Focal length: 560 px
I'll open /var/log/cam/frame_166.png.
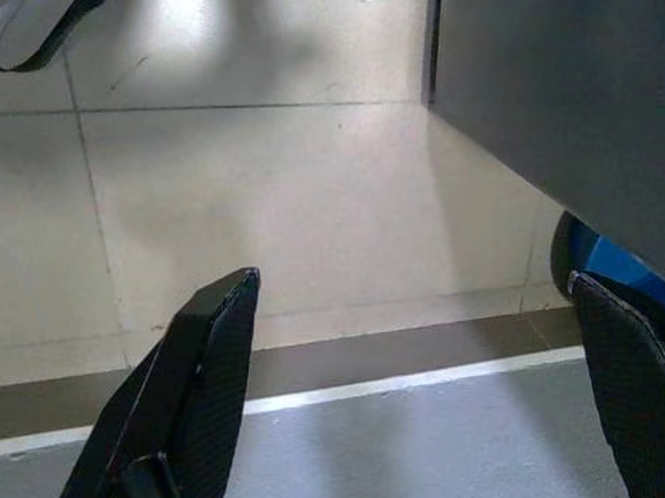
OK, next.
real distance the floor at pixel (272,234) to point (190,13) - 27.7 cm.
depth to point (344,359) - 77.9 cm.
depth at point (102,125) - 61.2 cm.
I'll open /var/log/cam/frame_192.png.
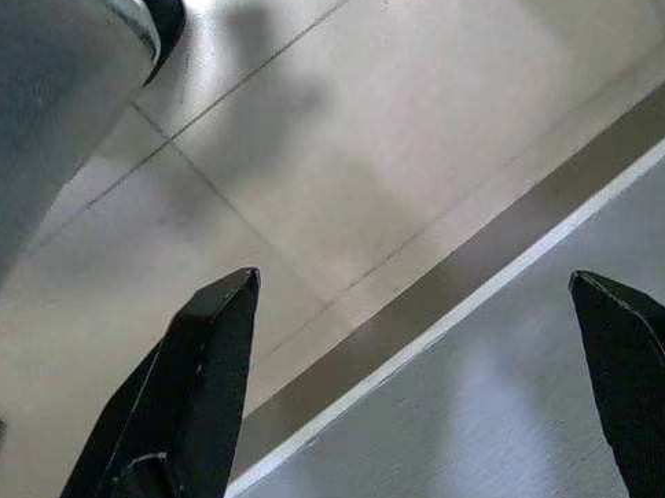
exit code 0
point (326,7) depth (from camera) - 63.2 cm.
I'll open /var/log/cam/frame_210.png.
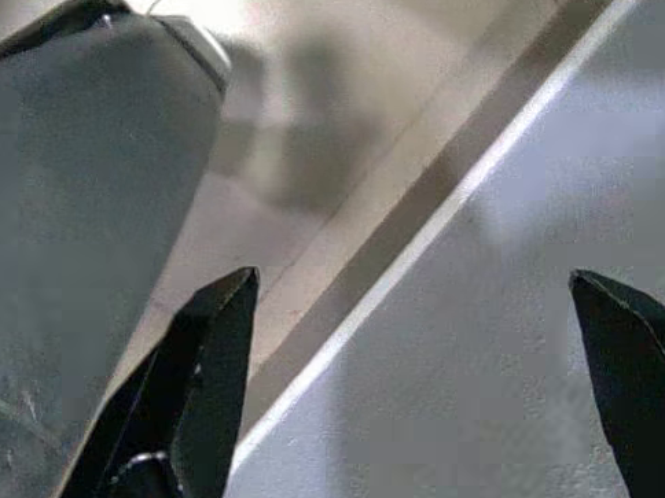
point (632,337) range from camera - 9.1 cm.
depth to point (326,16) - 62.7 cm.
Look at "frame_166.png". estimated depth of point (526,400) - 66.7 cm.
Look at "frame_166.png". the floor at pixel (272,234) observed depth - 71.6 cm.
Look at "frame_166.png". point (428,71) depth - 65.1 cm.
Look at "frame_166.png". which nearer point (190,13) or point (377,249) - Point (190,13).
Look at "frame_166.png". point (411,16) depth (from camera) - 61.7 cm.
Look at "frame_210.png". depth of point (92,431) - 7.5 cm.
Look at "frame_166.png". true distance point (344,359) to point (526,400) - 24.6 cm.
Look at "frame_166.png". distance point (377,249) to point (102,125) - 36.7 cm.
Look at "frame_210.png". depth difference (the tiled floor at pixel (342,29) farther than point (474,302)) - 12.2 cm.
